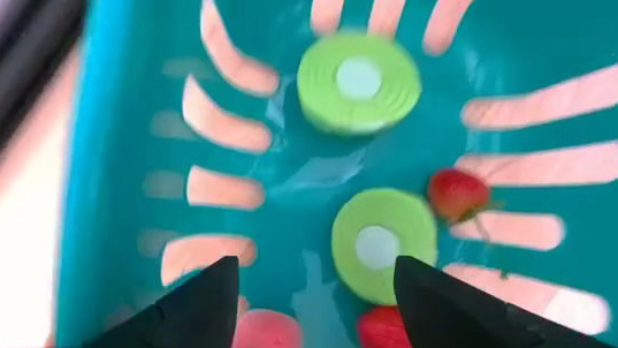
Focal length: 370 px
1. Gripper needs to go left or right to reach the small red fruit at 458,190?
right
2. Going 34 mm along the direction the fingers point: short of the red strawberry at 381,330 still?
no
3. Relative to the gripper, how far over to the left or right is the red strawberry at 381,330? Measure in mm. Positive means right.
26
4. Tell me the along-axis distance from the gripper's tips to the small red fruit at 458,190. Measure in mm.
59
5. Quick one: in the hand's frame, is the small red fruit at 458,190 up or down from the tool line, and how far? Measure in mm. Positive means up.
8
6. Looking through the wrist camera, do I go up or down to face the red strawberry at 381,330 head-on?
down
